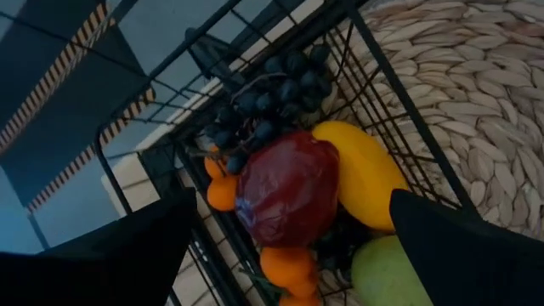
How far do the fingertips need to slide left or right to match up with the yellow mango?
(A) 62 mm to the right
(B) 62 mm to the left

A

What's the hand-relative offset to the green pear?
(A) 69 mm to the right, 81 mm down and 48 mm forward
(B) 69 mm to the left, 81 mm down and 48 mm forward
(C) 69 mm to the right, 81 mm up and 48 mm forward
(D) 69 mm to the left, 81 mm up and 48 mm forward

A

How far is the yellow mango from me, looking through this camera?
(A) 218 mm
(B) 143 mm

A

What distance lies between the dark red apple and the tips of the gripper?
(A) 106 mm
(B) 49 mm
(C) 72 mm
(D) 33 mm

C

